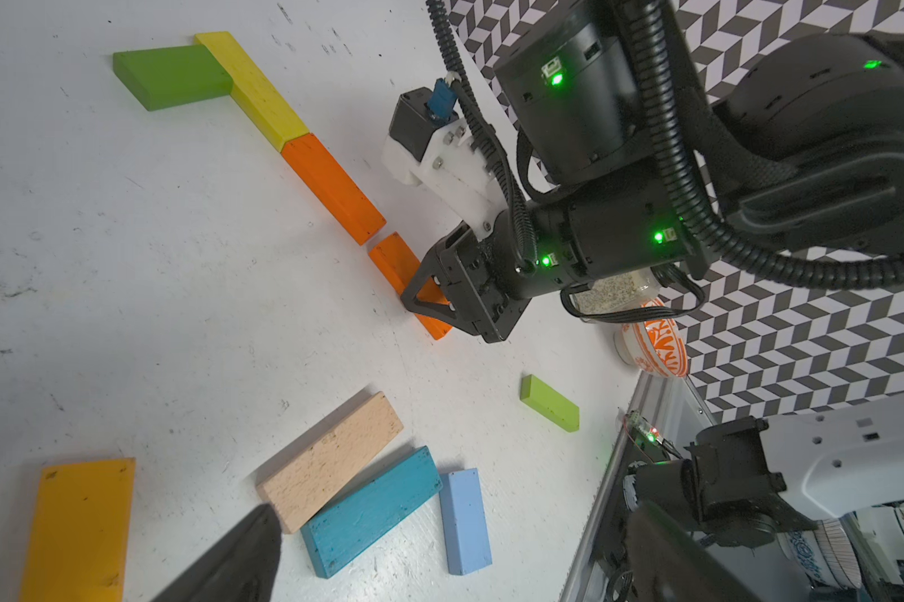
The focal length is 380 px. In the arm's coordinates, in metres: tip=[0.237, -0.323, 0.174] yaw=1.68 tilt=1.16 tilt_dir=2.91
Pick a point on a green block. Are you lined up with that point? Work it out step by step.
Green block: at (168, 73)
Going straight down, the gripper lands at: (257, 534)
Offset right in the picture ≈ -0.123 m
Offset up in the picture ≈ 0.240 m
Picture right, in the arm's axes = (cos(yaw), sin(yaw)) = (cos(1.68), sin(1.68)) = (-0.109, 0.994)
Picture up, in the arm's axes = (-sin(yaw), cos(yaw)) = (-0.994, -0.109)
Move = offset right · picture right + offset up · picture up = -0.123 · (-0.109, 0.994) + 0.240 · (-0.994, -0.109) = (-0.225, -0.148) m
Target = tip + move = (0.237, -0.323) + (-0.225, -0.148) = (0.012, -0.471) m
Length of the move = √((-0.225)² + (-0.148)²) = 0.269 m
Lined up (within 0.02 m)? 0.269 ≥ 0.02, so no
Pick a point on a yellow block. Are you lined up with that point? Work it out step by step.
Yellow block: at (250, 90)
Going straight down, the gripper lands at: (257, 534)
Offset right in the picture ≈ -0.078 m
Offset up in the picture ≈ 0.265 m
Picture right, in the arm's axes = (cos(yaw), sin(yaw)) = (cos(1.68), sin(1.68)) = (-0.109, 0.994)
Picture up, in the arm's axes = (-sin(yaw), cos(yaw)) = (-0.994, -0.109)
Move = offset right · picture right + offset up · picture up = -0.078 · (-0.109, 0.994) + 0.265 · (-0.994, -0.109) = (-0.255, -0.106) m
Target = tip + move = (0.237, -0.323) + (-0.255, -0.106) = (-0.018, -0.429) m
Length of the move = √((-0.255)² + (-0.106)²) = 0.276 m
Lined up (within 0.02 m)? 0.276 ≥ 0.02, so no
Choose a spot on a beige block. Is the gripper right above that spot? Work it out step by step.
Beige block: at (330, 460)
Going straight down, the gripper lands at: (257, 534)
Offset right in the picture ≈ 0.030 m
Offset up in the picture ≈ 0.036 m
Picture right, in the arm's axes = (cos(yaw), sin(yaw)) = (cos(1.68), sin(1.68)) = (-0.109, 0.994)
Picture up, in the arm's axes = (-sin(yaw), cos(yaw)) = (-0.994, -0.109)
Move = offset right · picture right + offset up · picture up = 0.030 · (-0.109, 0.994) + 0.036 · (-0.994, -0.109) = (-0.039, 0.026) m
Target = tip + move = (0.237, -0.323) + (-0.039, 0.026) = (0.198, -0.297) m
Length of the move = √((-0.039)² + 0.026²) = 0.047 m
Lined up (within 0.02 m)? 0.047 ≥ 0.02, so no
